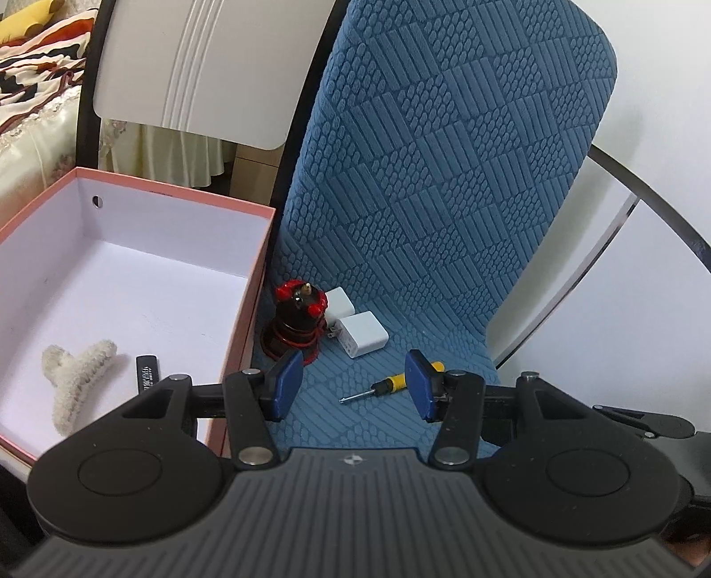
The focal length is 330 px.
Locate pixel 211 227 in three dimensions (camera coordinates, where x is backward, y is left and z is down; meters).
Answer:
(-0.394, 0.186, -0.068)

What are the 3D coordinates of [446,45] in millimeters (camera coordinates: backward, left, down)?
(-280, -93, -248)

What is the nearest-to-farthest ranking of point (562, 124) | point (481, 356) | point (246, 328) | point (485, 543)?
1. point (485, 543)
2. point (246, 328)
3. point (562, 124)
4. point (481, 356)

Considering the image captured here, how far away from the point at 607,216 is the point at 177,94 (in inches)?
24.88

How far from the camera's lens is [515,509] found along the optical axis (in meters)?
0.04

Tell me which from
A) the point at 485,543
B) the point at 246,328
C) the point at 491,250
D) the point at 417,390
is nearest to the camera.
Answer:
the point at 485,543

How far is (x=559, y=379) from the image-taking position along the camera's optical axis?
1.544 ft

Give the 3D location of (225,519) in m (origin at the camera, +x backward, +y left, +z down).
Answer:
(-0.042, 0.022, 0.039)

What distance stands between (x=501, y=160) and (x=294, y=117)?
0.25 metres

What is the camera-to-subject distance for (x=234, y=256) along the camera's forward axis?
0.42 metres

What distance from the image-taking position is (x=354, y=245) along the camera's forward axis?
0.42 m

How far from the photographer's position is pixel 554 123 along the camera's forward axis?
0.34m

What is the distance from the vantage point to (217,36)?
28.3 centimetres

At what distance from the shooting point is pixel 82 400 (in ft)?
0.74

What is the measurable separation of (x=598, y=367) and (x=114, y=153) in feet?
2.84

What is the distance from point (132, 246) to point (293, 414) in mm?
328

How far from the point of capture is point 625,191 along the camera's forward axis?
378 millimetres

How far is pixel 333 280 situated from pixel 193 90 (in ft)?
1.01

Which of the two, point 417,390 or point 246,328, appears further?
point 246,328

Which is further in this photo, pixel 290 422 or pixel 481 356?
pixel 481 356

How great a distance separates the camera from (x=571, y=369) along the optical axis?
45.1 cm

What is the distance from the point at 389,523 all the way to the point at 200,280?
0.43 m

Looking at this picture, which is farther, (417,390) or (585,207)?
(585,207)
